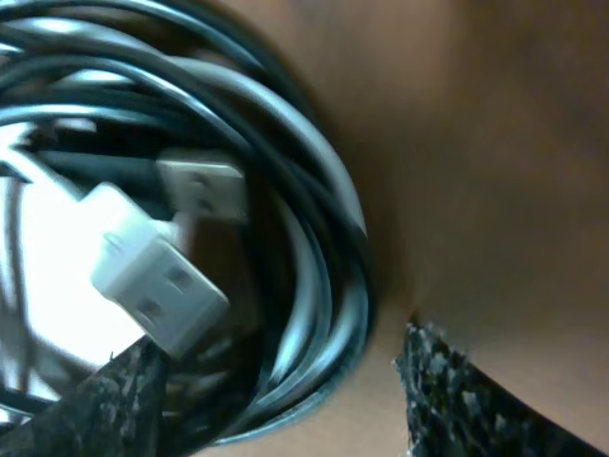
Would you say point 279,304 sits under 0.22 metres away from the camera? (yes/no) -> yes
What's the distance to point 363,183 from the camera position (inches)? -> around 3.3 inches
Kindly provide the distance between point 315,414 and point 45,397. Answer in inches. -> around 2.7 inches
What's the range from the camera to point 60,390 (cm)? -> around 10.0 centimetres
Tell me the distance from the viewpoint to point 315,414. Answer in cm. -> around 10.4 centimetres
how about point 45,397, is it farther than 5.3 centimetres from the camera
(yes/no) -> yes
